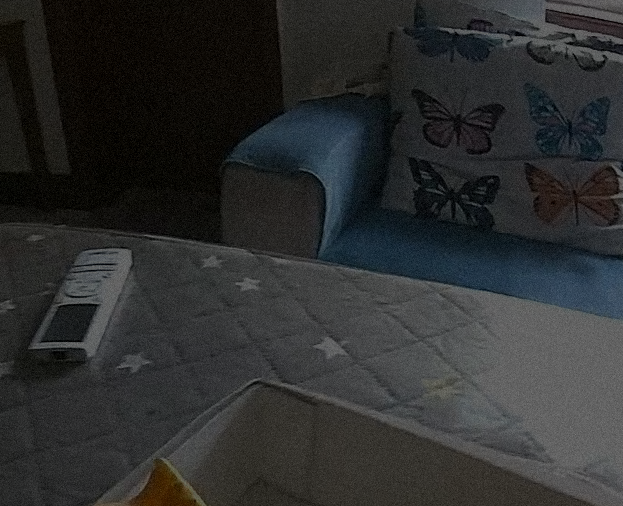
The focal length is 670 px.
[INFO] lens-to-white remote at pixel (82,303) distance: 50 cm.
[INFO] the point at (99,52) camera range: 236 cm.
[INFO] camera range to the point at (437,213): 150 cm.
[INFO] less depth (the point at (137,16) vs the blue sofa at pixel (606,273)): The blue sofa at pixel (606,273).
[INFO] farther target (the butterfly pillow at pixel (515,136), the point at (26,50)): The point at (26,50).
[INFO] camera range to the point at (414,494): 30 cm.
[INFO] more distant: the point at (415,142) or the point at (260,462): The point at (415,142).
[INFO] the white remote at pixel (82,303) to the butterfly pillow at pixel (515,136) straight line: 122 cm.
